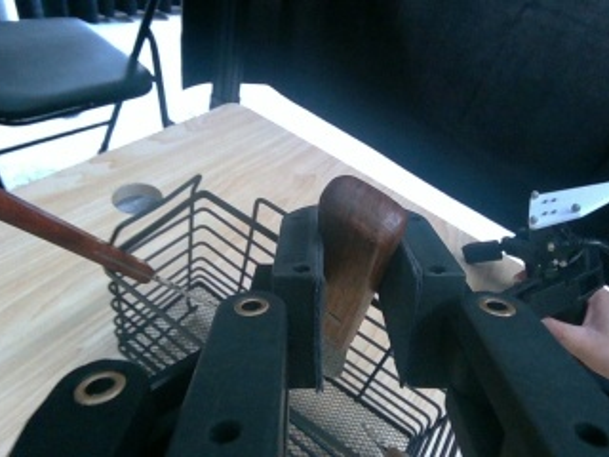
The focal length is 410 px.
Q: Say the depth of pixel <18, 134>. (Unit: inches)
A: 52.6 inches
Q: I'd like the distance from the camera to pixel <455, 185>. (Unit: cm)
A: 131.3 centimetres
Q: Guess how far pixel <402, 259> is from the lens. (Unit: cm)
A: 8.6 centimetres
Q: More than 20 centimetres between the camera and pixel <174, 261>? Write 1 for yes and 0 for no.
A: 1
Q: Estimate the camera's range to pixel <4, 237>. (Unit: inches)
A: 14.4 inches
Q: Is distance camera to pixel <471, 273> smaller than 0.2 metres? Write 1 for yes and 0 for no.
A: 0
